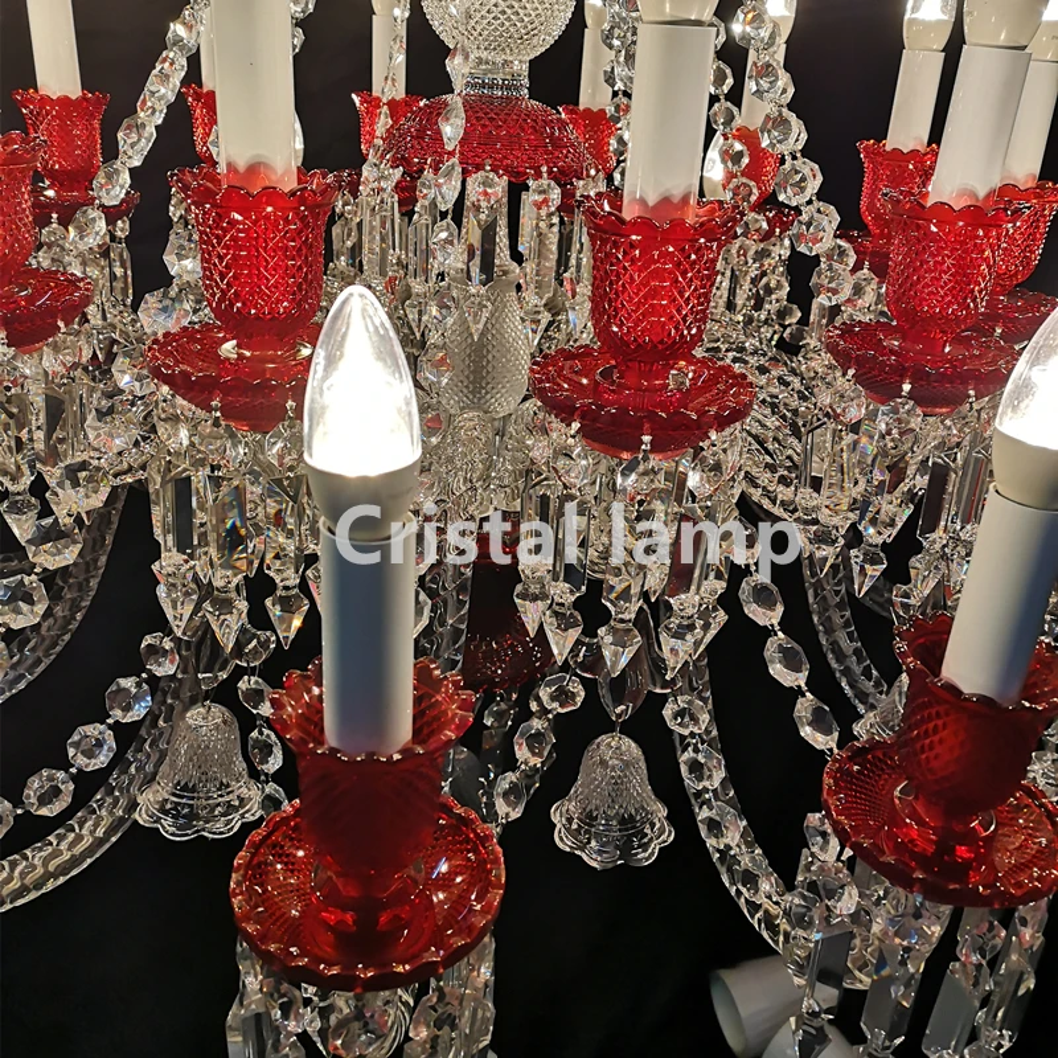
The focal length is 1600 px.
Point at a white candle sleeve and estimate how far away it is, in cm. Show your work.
Pixel: (368, 644)
Edges: (368, 544), (368, 750)
Size in pixels = 750 - 544 = 206 px
Actual size ≈ 6.6 cm
Depth = focal length * actual size / size in pixels = 1600 * 6.6 / 206 = 51.3 cm
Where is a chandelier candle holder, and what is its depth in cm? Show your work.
Pixel: (369, 852)
Edges: (345, 989), (419, 661)
Size in pixels = sqrt((419 - 345)^2 + (989 - 661)^2) = 336 px
Actual size ≈ 11.4 cm
Depth = focal length * actual size / size in pixels = 1600 * 11.4 / 336 = 54.3 cm
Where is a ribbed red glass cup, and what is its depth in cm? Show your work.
Pixel: (372, 810)
Edges: (372, 955), (417, 664)
Size in pixels = sqrt((417 - 372)^2 + (955 - 664)^2) = 294 px
Actual size ≈ 9.9 cm
Depth = focal length * actual size / size in pixels = 1600 * 9.9 / 294 = 53.9 cm
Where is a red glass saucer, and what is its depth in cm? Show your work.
Pixel: (333, 951)
Edges: (236, 914), (503, 890)
Size in pixels = sqrt((503 - 236)^2 + (914 - 890)^2) = 268 px
Actual size ≈ 9.2 cm
Depth = focal length * actual size / size in pixels = 1600 * 9.2 / 268 = 54.9 cm
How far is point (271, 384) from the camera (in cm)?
65.7
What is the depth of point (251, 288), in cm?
66.0
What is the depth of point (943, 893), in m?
0.558
